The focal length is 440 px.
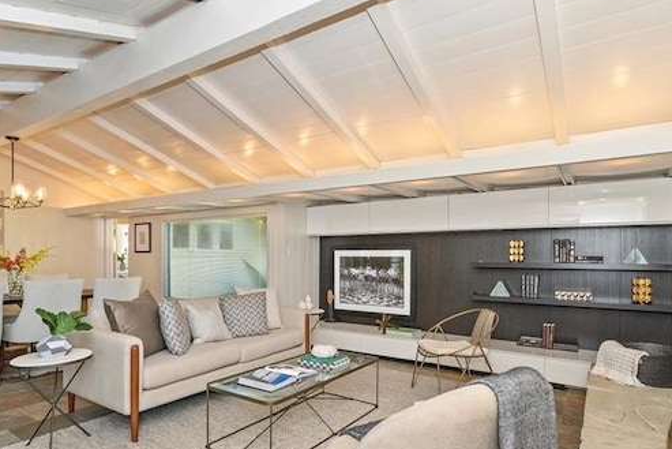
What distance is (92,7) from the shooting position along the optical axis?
279 centimetres

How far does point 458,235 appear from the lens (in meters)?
5.28

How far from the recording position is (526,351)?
438 cm

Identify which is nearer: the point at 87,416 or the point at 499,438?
the point at 499,438

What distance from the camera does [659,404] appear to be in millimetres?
2913

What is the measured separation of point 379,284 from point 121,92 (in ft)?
12.0

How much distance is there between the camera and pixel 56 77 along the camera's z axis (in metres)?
4.01

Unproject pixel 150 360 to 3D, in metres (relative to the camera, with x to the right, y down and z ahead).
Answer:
(-1.41, 1.04, 3.25)

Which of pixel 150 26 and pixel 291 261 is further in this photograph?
pixel 291 261

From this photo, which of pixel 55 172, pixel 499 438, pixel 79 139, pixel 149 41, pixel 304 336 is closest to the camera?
pixel 499 438

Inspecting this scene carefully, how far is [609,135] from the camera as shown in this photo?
11.7 feet

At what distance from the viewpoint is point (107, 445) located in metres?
2.82

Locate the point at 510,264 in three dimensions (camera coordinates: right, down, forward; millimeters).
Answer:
(1845, 426, 4692)

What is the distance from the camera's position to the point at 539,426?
5.59 ft

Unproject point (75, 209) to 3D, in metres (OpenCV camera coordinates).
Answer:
(-4.34, -0.24, 7.22)

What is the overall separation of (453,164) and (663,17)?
1.63 m

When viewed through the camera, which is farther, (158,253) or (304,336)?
(158,253)

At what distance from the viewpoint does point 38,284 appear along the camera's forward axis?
4293 mm

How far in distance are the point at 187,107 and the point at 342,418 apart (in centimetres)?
319

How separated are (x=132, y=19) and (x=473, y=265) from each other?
3994 mm

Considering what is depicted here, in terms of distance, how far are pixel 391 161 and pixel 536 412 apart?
325cm

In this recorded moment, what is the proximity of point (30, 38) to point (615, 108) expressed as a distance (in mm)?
4273

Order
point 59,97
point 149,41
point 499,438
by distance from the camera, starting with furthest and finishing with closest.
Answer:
point 59,97 → point 149,41 → point 499,438
